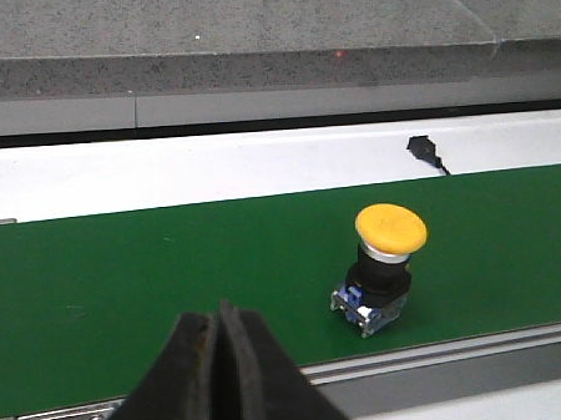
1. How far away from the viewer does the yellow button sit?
roughly 335 mm
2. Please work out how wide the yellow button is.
roughly 38 mm
